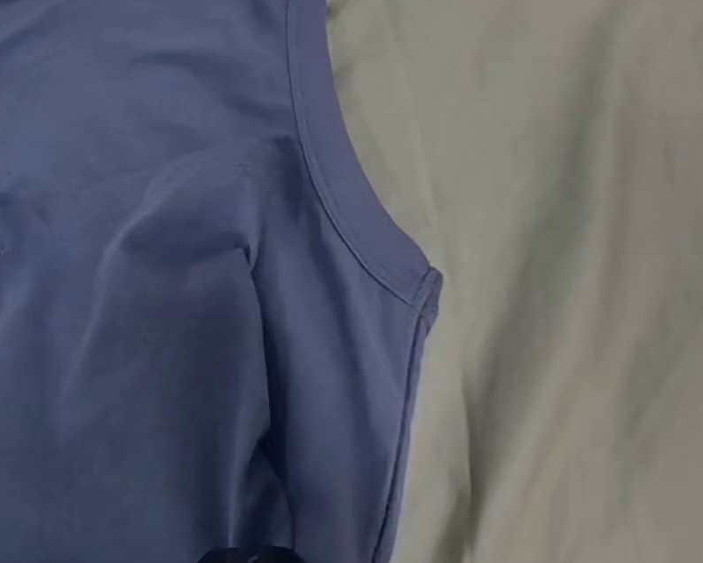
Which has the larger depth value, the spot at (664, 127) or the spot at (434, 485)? spot at (664, 127)
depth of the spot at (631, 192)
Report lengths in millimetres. 173
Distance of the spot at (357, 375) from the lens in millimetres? 142
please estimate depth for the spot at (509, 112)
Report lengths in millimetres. 194
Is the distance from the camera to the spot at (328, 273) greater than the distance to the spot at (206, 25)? no
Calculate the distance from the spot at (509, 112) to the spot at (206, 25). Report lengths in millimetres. 156
